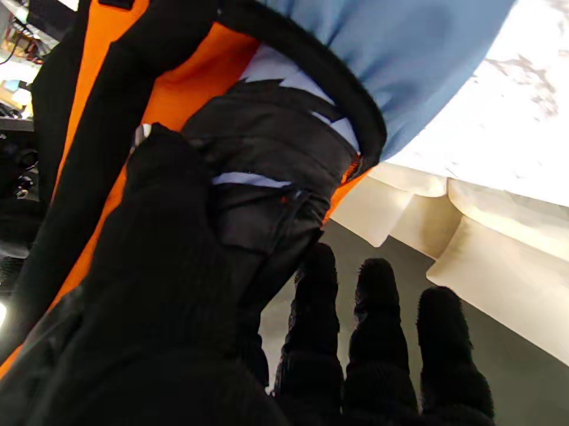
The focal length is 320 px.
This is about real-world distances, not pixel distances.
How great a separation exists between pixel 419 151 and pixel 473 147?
3.78 inches

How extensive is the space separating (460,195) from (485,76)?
45.1 centimetres

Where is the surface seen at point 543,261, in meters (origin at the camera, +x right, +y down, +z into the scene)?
(0.427, 0.079, 0.500)

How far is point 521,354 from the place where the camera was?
1.564 ft

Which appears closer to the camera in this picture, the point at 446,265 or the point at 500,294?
the point at 500,294

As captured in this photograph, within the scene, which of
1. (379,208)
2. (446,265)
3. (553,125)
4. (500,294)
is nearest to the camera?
(553,125)

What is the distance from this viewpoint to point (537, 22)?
0.535ft

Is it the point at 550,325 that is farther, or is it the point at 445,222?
the point at 445,222

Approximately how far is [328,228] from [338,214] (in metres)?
0.04

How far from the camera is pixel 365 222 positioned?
0.75m

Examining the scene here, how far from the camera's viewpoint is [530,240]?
517 millimetres

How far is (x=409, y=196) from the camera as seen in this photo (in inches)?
28.34

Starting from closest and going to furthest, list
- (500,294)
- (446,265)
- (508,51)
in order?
1. (508,51)
2. (500,294)
3. (446,265)

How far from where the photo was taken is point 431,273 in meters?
0.61

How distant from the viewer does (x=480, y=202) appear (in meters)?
0.58

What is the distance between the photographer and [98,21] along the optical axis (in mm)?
267

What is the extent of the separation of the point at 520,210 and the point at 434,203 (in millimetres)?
166

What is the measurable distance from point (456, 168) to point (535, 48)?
24.1cm

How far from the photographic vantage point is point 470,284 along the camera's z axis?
0.56 metres

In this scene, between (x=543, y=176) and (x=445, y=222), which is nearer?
(x=543, y=176)

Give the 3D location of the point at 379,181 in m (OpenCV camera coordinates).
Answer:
(0.238, -0.076, 0.795)

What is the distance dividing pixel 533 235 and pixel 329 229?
41.9 centimetres

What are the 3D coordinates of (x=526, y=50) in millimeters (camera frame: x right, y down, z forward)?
(142, -95, 183)
